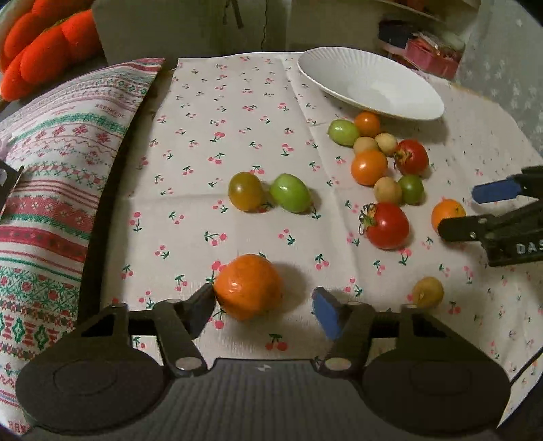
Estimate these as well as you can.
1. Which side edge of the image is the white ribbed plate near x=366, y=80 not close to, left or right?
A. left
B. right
A.
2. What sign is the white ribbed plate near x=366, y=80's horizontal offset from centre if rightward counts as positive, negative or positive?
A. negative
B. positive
B.
